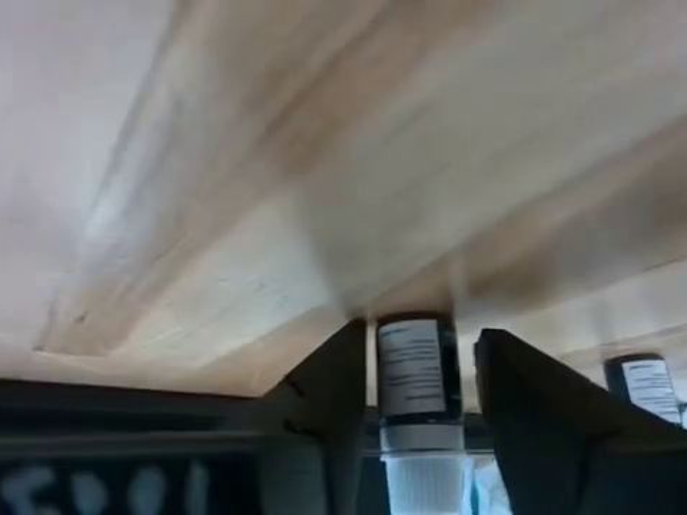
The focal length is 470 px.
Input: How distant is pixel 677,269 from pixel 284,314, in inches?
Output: They're about 2.9 inches apart.
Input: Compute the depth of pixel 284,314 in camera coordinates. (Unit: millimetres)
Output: 96 millimetres or so.
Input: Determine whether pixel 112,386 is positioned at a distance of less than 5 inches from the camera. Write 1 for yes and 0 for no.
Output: 0
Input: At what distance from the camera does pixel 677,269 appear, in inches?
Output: It's about 2.9 inches away.
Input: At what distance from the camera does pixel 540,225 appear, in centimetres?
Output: Somewhere near 6.1 centimetres.
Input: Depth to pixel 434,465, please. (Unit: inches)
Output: Maybe 3.6 inches.
